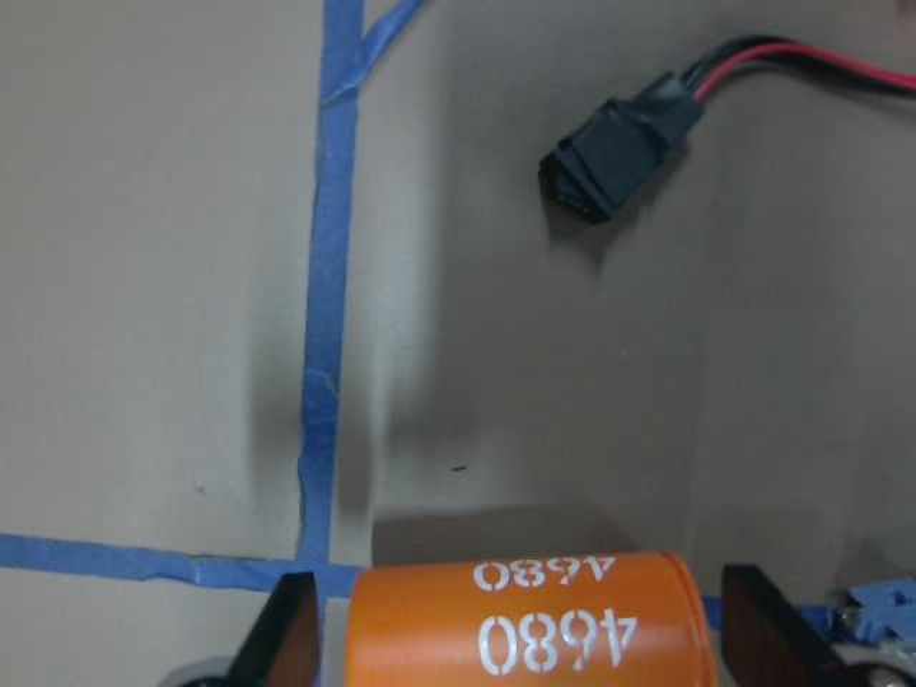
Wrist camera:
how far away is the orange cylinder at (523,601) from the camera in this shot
151 millimeters
